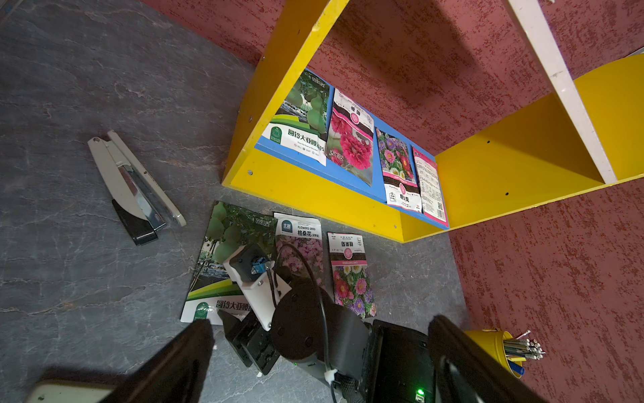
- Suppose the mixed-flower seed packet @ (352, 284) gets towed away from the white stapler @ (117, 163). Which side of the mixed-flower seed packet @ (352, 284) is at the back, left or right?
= left
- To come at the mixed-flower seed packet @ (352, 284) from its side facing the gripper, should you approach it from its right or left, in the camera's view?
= left
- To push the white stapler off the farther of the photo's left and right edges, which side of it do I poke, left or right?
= left
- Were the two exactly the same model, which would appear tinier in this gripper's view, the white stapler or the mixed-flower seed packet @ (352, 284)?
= the mixed-flower seed packet
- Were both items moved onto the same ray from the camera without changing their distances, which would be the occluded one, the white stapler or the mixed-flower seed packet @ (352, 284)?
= the mixed-flower seed packet
